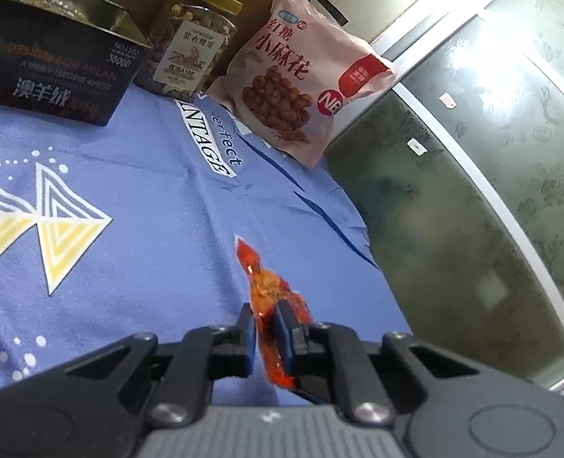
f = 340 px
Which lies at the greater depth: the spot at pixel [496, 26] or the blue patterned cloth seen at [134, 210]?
the spot at pixel [496, 26]
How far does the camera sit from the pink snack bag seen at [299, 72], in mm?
471 millimeters
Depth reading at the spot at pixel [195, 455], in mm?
48 millimeters
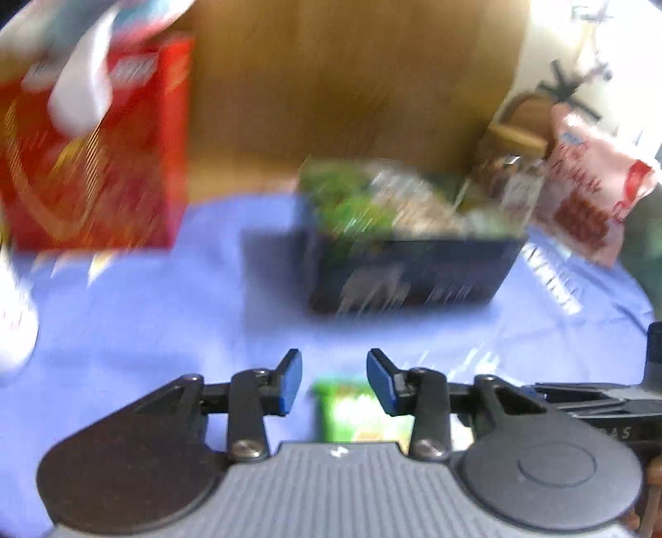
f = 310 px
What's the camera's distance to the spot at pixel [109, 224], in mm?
224 millimeters
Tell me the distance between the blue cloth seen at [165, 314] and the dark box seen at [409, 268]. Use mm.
191 millimeters
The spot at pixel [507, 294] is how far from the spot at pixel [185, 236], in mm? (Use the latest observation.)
351 millimeters
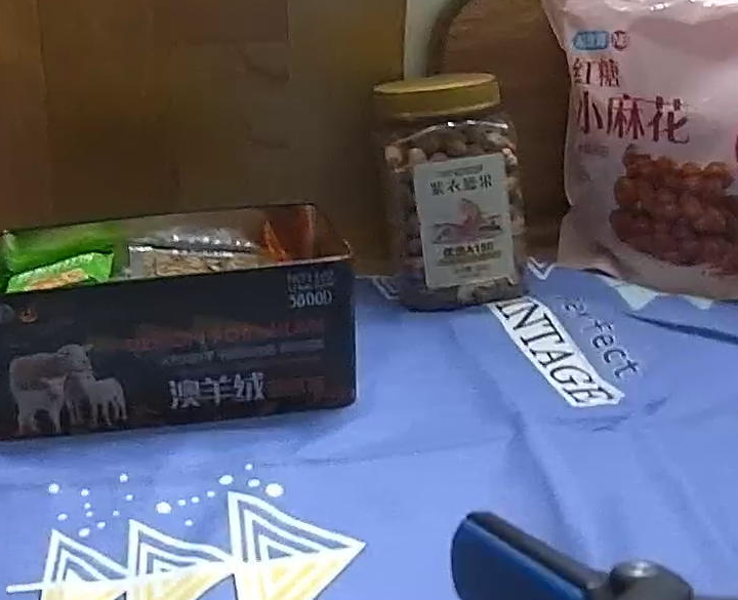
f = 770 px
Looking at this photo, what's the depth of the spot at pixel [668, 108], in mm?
508 millimeters
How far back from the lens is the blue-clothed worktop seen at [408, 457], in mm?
366 millimeters
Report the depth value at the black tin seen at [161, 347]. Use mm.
375 millimeters
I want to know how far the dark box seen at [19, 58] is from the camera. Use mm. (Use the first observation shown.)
169 millimeters
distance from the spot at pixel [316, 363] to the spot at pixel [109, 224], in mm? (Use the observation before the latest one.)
227 millimeters
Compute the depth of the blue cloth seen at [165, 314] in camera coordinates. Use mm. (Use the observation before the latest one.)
211 millimeters
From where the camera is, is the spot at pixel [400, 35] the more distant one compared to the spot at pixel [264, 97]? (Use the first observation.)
yes
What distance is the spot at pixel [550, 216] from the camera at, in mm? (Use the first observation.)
477 millimeters
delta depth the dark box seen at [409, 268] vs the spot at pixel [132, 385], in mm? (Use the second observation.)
65 millimeters
